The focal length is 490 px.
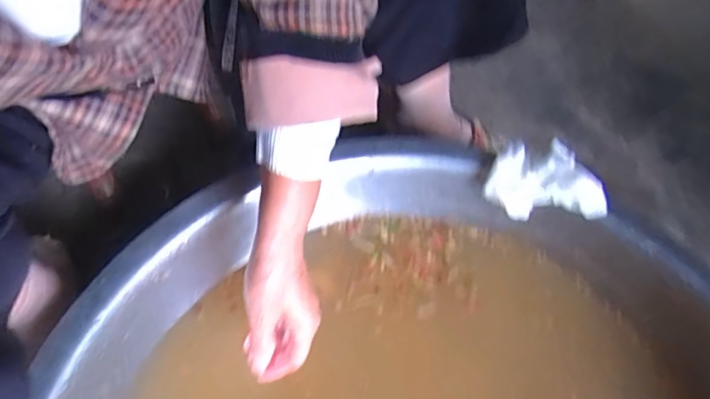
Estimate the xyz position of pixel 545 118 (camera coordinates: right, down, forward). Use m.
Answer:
(0.303, -0.130, 0.794)

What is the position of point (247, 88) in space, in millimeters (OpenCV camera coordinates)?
(-81, -82, 361)

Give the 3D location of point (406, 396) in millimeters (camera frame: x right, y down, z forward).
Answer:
(49, 192, 474)

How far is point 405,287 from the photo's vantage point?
52.7 cm

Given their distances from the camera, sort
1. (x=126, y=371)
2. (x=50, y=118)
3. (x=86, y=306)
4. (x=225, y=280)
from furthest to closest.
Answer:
1. (x=225, y=280)
2. (x=126, y=371)
3. (x=86, y=306)
4. (x=50, y=118)

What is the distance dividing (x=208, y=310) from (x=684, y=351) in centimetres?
47.6

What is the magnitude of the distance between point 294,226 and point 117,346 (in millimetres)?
204

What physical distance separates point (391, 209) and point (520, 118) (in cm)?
34.8

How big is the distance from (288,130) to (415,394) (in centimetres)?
28.9

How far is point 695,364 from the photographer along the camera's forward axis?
48.3 centimetres

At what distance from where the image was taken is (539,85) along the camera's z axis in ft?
2.832

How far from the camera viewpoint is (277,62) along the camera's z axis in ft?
1.106

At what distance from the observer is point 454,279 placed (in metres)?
0.532

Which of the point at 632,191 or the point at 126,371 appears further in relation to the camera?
the point at 632,191

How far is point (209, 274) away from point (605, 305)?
0.419 m

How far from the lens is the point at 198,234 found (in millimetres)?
453

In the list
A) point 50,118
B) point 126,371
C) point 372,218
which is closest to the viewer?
point 50,118

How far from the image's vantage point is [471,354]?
499mm

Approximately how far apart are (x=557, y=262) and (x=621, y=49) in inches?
21.49

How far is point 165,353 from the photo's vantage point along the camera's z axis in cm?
47.0

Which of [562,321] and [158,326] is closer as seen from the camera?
[158,326]

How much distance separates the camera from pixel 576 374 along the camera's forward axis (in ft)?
1.608

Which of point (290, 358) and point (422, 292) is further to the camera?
point (422, 292)
